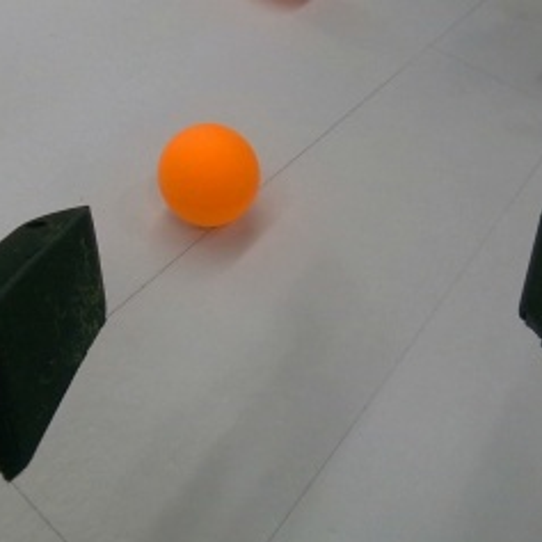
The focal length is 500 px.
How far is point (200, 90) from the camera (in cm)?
26.0
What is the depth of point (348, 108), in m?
0.262
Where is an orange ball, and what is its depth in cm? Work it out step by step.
Pixel: (209, 172)
Edge pixels: (158, 174), (259, 174)
Apparent size = 259 - 158 = 101 px
Real size ≈ 3.8 cm
Distance from the camera = focal length * real size / apparent size = 500 * 3.8 / 101 = 18.8 cm
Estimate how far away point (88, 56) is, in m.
0.269
